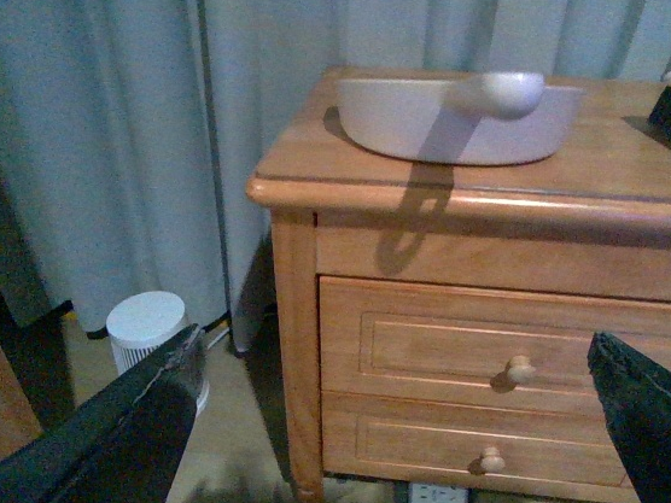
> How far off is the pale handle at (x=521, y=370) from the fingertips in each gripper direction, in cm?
About 14 centimeters right, 24 centimeters down and 24 centimeters forward.
